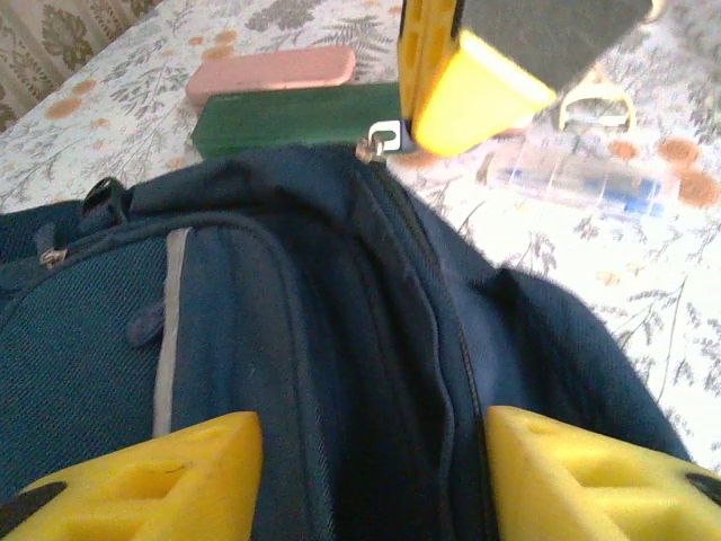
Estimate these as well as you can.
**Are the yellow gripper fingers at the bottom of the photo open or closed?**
The gripper is open.

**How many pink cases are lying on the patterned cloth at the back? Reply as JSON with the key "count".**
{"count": 1}

**How far from the camera would you say the green box at <300, 117> is? Roughly is fine.**
From where the picture was taken, the green box at <300, 117> is about 38 cm away.

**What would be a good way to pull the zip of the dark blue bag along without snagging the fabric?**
Grip the pull tab, hold fabric taut

**Is the point at <545, 521> less than 2.8 cm from the camera?**
no

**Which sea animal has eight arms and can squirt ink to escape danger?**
The octopus has eight arms and can squirt ink.

**Okay, how far behind the point at <154, 229> does the pink case at <270, 76> sit? Roughly is fine.**
From the viewpoint, the pink case at <270, 76> is farther than the point at <154, 229> by approximately 24 cm.

**Is the point at <531, 524> farther from the camera than the point at <497, 68>, or is it the other way around?**
Seen from the camera, of the point at <531, 524> and the point at <497, 68> the further one is the point at <497, 68>.

